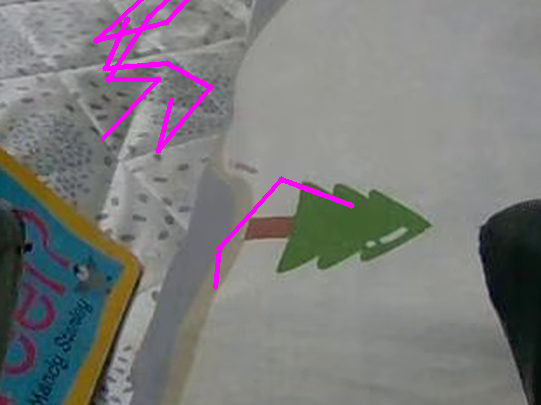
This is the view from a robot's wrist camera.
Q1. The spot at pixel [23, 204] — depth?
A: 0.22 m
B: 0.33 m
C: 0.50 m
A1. B: 0.33 m

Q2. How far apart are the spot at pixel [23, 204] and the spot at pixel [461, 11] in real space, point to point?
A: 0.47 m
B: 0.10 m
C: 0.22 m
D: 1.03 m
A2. C: 0.22 m

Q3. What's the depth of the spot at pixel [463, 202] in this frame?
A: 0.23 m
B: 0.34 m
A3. A: 0.23 m

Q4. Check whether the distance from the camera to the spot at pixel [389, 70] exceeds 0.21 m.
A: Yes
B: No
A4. A: Yes

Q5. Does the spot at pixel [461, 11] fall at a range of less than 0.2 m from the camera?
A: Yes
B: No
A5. B: No

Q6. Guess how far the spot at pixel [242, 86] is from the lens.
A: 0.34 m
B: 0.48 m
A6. A: 0.34 m

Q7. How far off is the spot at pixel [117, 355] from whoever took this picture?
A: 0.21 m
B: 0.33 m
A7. B: 0.33 m

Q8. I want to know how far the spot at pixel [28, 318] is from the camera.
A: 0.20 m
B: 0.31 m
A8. B: 0.31 m

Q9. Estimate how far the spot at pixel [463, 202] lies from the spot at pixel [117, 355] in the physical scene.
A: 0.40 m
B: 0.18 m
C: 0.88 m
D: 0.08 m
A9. B: 0.18 m

